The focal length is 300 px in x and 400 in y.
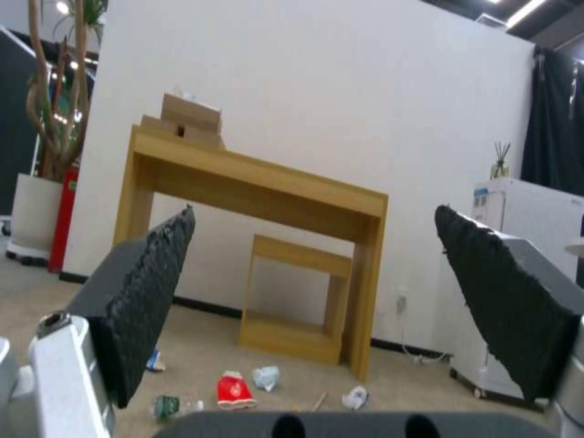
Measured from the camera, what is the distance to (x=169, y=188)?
1.778 metres

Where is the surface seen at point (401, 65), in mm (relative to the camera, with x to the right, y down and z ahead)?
(849, -884, 2290)

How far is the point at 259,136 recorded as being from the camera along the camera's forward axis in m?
2.137

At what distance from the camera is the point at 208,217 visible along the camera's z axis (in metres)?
2.108

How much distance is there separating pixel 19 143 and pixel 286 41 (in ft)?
8.232

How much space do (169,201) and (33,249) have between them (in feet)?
3.324

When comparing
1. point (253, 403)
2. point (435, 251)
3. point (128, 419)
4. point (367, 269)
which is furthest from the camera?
point (435, 251)

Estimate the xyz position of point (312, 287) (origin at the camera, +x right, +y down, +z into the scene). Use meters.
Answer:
(0.146, 0.391, 2.159)

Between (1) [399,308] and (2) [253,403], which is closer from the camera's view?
(2) [253,403]

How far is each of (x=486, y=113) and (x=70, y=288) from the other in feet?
10.433

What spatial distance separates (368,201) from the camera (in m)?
1.602

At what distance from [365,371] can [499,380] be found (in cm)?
86.9

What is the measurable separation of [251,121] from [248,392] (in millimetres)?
1449

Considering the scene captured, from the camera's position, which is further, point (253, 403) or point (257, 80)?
point (257, 80)

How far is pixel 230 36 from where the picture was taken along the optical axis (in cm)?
212.3

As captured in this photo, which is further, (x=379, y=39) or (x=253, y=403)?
(x=379, y=39)

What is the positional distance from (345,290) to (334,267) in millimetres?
121

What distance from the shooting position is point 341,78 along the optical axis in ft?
7.292

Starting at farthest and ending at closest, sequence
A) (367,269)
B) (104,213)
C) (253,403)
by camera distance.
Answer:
(104,213), (367,269), (253,403)

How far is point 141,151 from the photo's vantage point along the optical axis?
4.775 feet

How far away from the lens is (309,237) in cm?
223.1

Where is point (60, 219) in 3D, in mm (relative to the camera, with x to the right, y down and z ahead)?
(-1628, 18, 2048)

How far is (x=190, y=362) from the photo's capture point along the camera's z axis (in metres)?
1.303
